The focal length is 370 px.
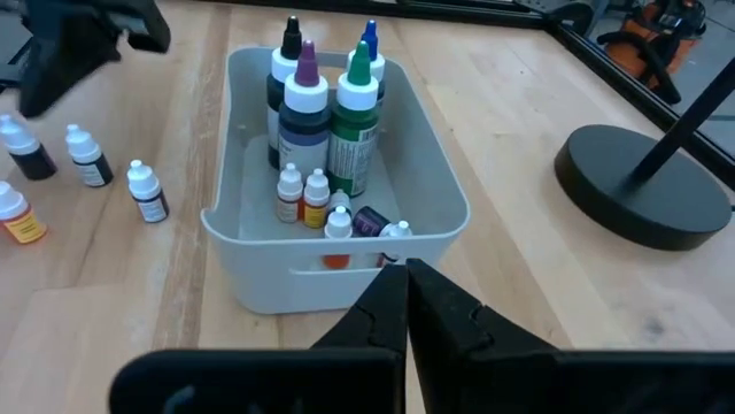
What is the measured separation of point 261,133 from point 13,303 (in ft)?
0.67

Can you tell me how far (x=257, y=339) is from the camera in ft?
0.71

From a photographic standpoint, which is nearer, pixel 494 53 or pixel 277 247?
pixel 277 247

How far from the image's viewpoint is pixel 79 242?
24.1 cm

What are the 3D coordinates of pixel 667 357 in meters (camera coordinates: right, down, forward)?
(0.029, 0.014, 0.036)

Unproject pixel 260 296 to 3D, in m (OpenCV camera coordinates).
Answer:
(-0.060, 0.048, 0.206)

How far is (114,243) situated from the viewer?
0.24 m

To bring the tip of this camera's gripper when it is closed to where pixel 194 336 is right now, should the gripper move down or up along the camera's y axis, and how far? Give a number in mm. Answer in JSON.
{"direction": "down", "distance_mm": 55}

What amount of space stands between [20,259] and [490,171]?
36.4 cm

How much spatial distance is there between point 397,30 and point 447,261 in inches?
16.26

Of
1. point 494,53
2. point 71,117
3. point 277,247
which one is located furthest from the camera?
point 494,53

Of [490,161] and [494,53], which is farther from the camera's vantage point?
[494,53]

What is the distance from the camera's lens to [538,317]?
257 mm

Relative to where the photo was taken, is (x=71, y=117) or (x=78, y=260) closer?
(x=78, y=260)

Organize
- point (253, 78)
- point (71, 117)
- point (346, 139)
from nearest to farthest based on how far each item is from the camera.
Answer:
point (346, 139) < point (253, 78) < point (71, 117)

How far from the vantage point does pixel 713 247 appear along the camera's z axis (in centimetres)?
33.5

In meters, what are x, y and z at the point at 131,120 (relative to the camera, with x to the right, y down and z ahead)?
(-0.212, -0.079, 0.330)

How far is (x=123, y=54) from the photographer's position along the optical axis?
1.309 ft

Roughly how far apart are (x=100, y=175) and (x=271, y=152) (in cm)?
12.3

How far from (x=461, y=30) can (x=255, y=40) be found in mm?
325

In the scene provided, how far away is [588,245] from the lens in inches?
12.32

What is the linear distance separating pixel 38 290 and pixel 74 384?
0.07 m

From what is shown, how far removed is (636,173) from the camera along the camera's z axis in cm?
34.8

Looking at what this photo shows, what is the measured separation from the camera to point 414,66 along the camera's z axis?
48.6 cm

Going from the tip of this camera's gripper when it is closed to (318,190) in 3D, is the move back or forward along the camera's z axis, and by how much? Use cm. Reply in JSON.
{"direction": "forward", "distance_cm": 14.2}

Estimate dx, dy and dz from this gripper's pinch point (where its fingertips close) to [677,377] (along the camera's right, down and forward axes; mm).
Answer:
(19, -2, -73)

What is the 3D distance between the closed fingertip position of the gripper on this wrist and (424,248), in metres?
0.08
